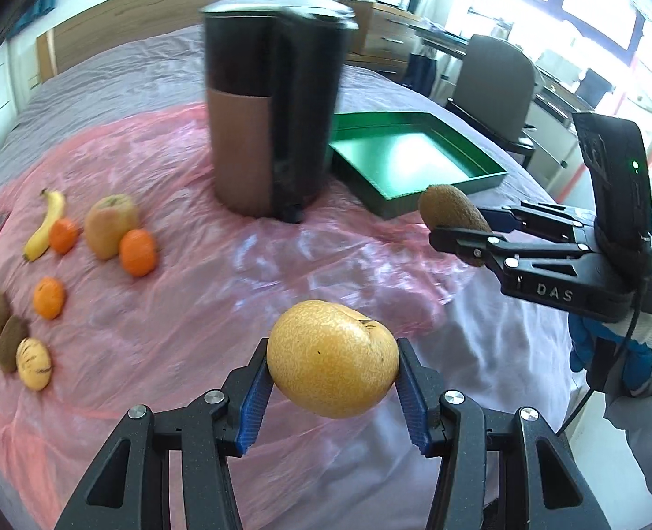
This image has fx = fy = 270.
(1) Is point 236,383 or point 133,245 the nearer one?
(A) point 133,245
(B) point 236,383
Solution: B
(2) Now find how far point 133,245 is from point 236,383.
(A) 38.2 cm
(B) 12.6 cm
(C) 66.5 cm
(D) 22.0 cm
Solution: D
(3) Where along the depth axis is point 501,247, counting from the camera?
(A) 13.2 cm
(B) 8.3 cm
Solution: A
